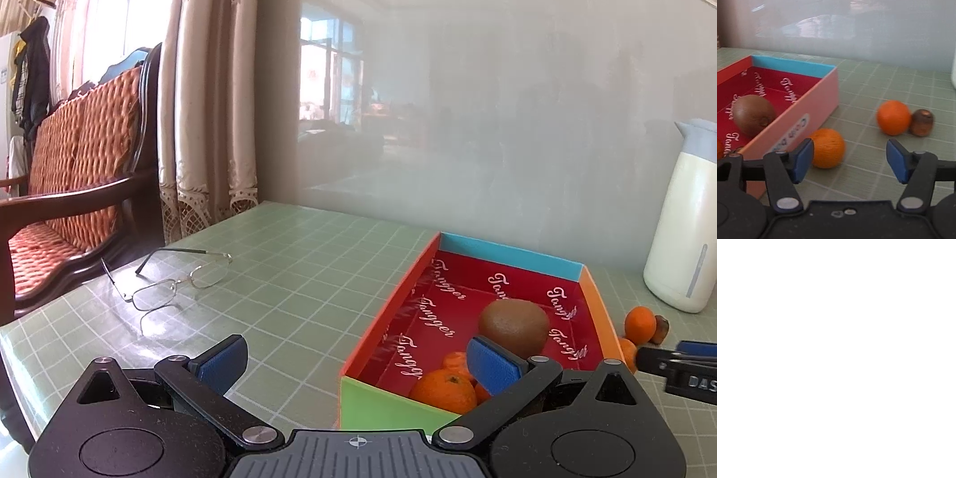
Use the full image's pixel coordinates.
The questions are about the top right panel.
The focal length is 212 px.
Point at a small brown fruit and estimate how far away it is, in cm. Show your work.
Pixel: (922, 122)
Edges: (919, 137), (924, 109)
Size in the image = √((924 - 919)² + (137 - 109)²) = 28 px
Actual size ≈ 3.2 cm
Depth = focal length × actual size / size in the image = 212 × 3.2 / 28 = 24.2 cm
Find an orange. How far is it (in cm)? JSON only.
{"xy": [827, 148], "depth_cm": 17.7}
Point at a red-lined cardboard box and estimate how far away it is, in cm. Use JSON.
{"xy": [810, 96], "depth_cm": 21.2}
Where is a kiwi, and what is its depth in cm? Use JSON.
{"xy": [754, 114], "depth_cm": 21.2}
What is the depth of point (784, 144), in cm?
18.3
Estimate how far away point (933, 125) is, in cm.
24.7
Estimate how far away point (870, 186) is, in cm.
17.4
